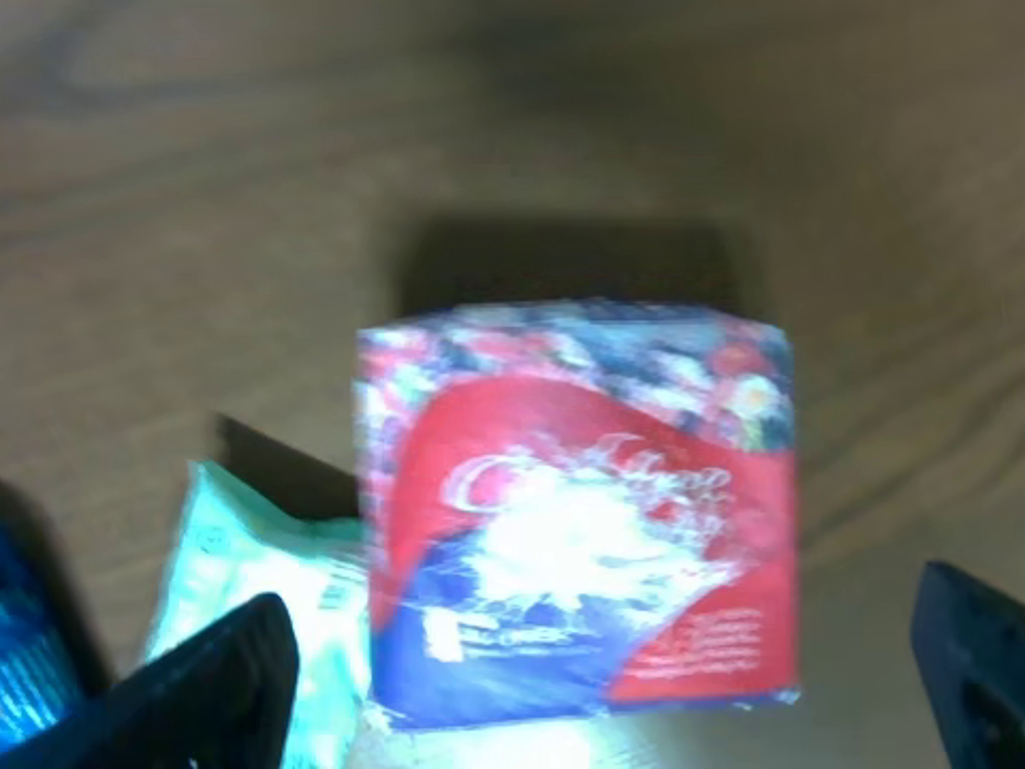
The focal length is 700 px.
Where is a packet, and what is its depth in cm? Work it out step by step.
Position in the image: (577, 426)
Edge pixels: (571, 303), (584, 713)
Apparent size = √((584 − 571)² + (713 − 303)²) = 410 px
Physical size ≈ 10.2 cm
Distance = focal length × physical size ÷ apparent size = 700 × 10.2 ÷ 410 = 17.4 cm
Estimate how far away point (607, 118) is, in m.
0.251
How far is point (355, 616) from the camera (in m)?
0.216
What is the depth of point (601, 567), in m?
0.169
